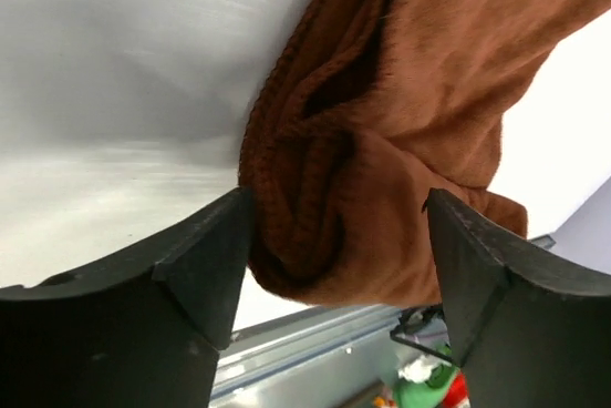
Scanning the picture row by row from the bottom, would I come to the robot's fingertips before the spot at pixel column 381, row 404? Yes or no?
No

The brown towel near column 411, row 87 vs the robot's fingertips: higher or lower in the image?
Higher

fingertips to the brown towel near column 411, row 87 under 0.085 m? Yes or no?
Yes

